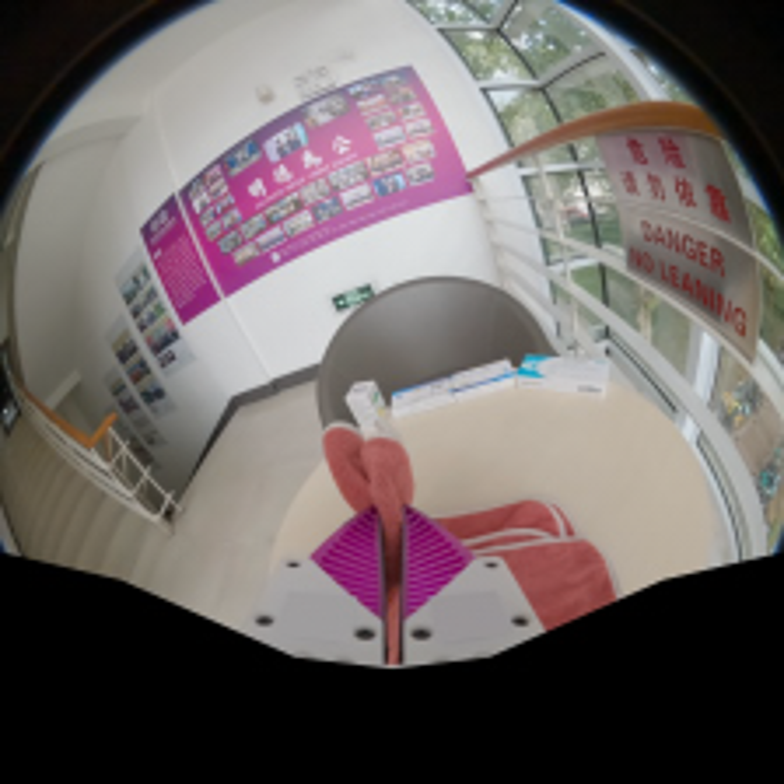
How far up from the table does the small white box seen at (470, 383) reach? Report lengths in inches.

1.0

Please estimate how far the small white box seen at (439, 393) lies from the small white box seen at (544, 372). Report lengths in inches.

7.2

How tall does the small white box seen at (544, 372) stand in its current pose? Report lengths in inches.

1.1

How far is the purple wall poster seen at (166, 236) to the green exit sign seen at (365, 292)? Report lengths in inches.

79.2

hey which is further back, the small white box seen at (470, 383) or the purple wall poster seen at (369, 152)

purple wall poster

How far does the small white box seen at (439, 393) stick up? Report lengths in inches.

0.9

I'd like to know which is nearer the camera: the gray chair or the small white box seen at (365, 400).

small white box

